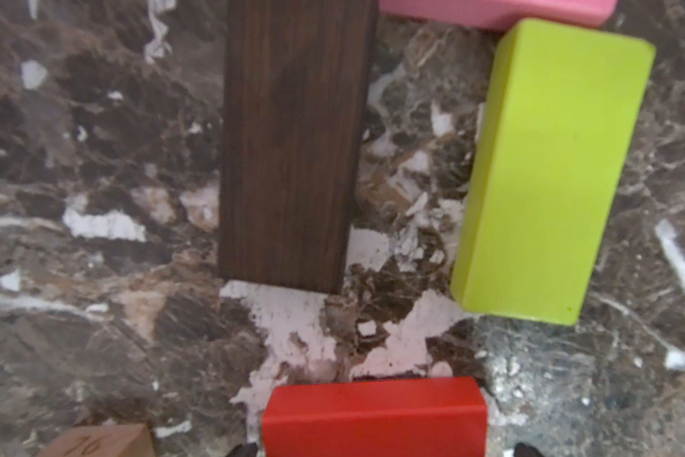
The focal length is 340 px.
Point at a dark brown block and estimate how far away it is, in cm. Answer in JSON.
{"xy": [302, 27], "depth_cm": 6.7}
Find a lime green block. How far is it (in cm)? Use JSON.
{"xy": [568, 81], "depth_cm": 7.2}
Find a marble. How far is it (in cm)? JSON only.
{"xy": [66, 67], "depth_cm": 8.1}
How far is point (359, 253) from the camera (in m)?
0.094
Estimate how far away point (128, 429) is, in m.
0.103
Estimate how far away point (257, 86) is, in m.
0.070
